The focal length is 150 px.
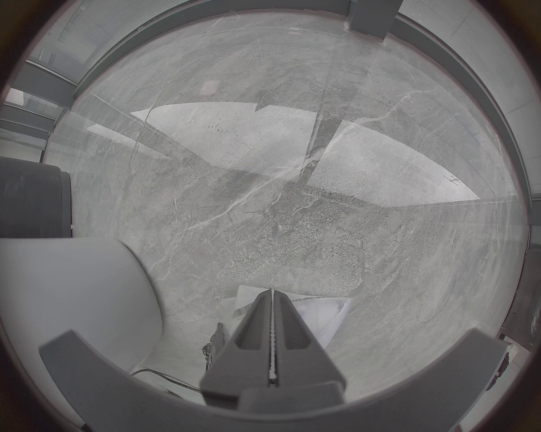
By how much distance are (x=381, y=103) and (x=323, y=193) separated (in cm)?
13.6

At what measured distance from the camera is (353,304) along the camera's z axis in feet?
0.40

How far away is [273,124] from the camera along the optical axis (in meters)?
0.13

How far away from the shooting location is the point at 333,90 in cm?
12.2

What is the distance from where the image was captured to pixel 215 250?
13.7cm

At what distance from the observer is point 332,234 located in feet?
0.41

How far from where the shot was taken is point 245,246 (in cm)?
13.3

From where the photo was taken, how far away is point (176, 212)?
0.14 meters

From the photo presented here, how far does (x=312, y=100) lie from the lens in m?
0.12

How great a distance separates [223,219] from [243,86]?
0.15m

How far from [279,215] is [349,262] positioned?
3.15 inches

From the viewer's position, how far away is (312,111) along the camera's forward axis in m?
0.12

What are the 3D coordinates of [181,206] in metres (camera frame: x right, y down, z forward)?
(-0.094, -0.010, 0.140)

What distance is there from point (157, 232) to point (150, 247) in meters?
0.03

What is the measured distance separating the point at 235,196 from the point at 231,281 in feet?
0.28

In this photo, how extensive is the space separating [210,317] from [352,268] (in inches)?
6.34

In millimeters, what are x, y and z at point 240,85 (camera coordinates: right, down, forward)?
(-34, -151, 132)

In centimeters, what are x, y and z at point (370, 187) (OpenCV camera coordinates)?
(9.4, -2.8, 12.0)
